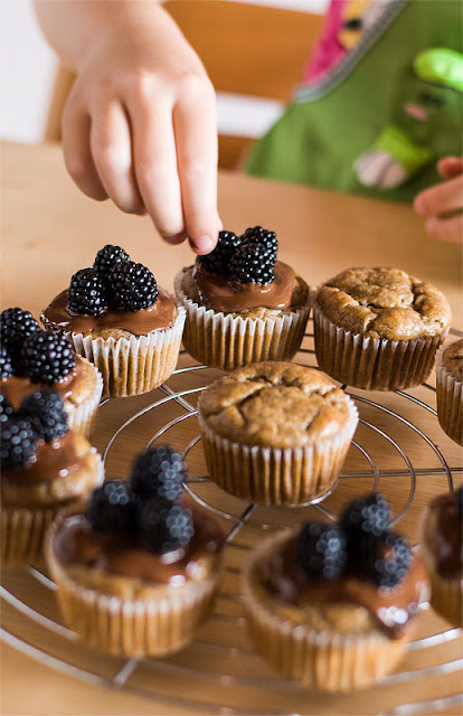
Estimate the chocolate frosted muffin at (x=138, y=563)'s real width, not how big it looks in the image. Use a full sentence.
The breadth of the chocolate frosted muffin at (x=138, y=563) is about 6.6 cm.
Give an estimate of the overall length of the cluster of blackberries at (x=356, y=545). Use a full sentence.
The estimate for the length of the cluster of blackberries at (x=356, y=545) is 4.3 cm.
What's the grasp width for the blackberry at (x=321, y=550)? Use a full sentence.
To grasp the blackberry at (x=321, y=550), the gripper must open about 2.2 cm.
What does the brown baked crust at (x=274, y=405) measure lengthwise? Use a full sentence.
A ruler laid along the brown baked crust at (x=274, y=405) would read about 7.1 cm.
The chocolate glaze at (x=132, y=549): how long? Use a full sentence.
At its longest, the chocolate glaze at (x=132, y=549) measures roughly 6.1 cm.
